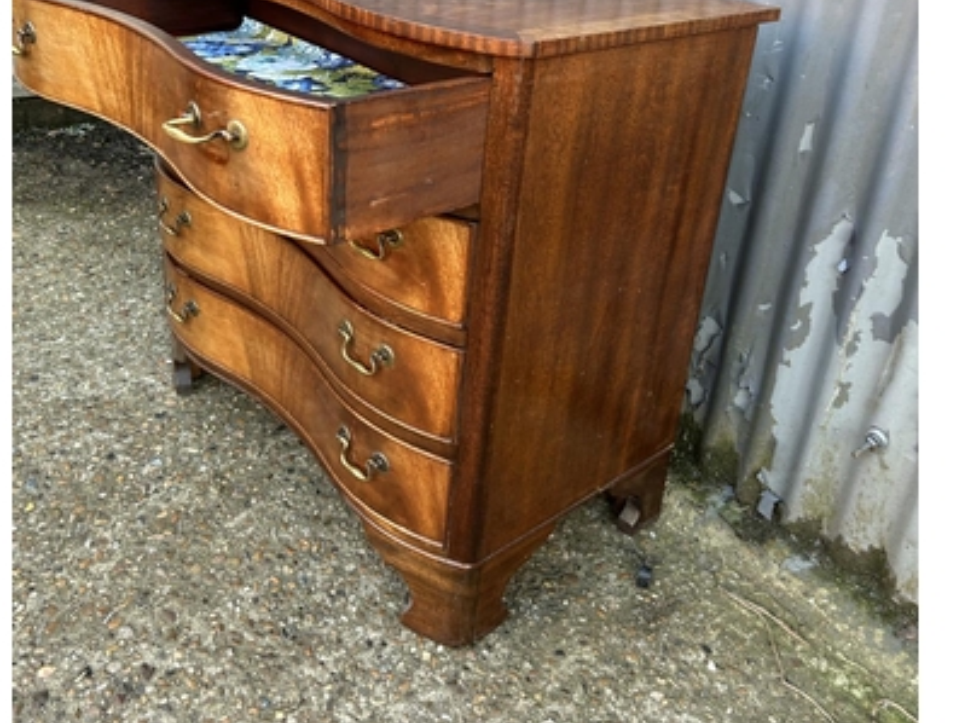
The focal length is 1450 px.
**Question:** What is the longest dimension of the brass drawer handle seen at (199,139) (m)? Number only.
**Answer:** 0.09

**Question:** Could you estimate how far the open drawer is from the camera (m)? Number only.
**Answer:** 1.56

